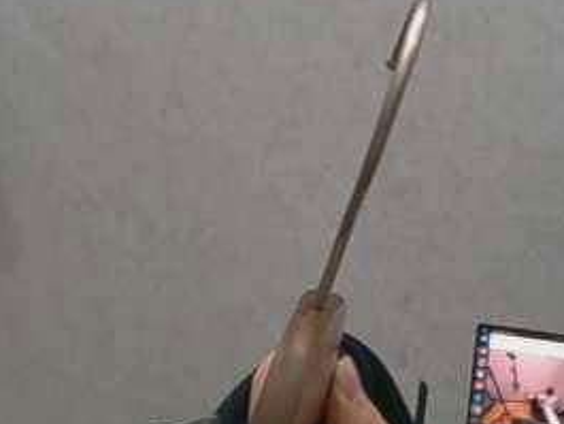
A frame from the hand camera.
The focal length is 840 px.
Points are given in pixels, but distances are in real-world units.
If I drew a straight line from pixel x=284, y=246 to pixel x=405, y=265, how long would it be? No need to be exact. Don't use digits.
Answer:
eighteen centimetres
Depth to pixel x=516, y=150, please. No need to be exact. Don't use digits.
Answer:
one hundred eighteen centimetres
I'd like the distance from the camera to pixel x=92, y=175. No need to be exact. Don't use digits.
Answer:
one hundred twenty-eight centimetres
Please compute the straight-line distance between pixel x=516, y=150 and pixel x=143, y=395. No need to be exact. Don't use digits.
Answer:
sixty-six centimetres
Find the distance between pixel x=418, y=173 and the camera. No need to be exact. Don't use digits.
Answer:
one hundred twenty centimetres
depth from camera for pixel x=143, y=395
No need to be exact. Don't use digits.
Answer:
one hundred twenty-eight centimetres
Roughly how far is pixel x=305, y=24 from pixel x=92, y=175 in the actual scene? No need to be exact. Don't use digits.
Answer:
thirty-nine centimetres
